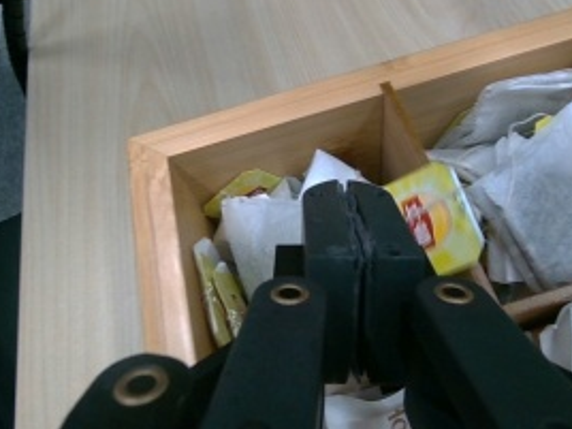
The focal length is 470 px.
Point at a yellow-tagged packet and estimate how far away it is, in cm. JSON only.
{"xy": [427, 193], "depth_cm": 11.7}
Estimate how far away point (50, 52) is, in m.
0.279
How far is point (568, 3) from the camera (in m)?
0.245
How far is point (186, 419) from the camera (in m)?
0.055
